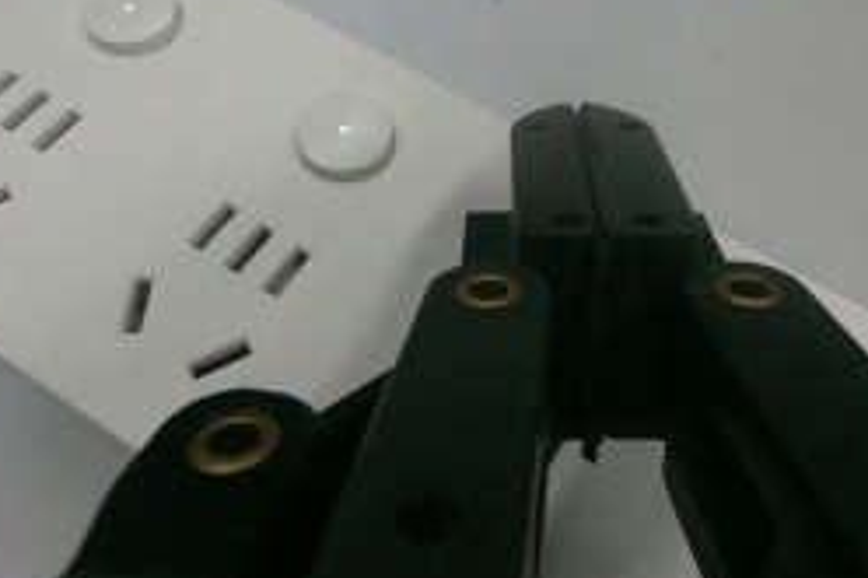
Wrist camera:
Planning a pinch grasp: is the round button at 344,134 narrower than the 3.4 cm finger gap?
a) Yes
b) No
a
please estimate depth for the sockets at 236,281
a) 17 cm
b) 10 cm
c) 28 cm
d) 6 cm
b
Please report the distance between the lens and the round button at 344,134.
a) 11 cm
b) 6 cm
a
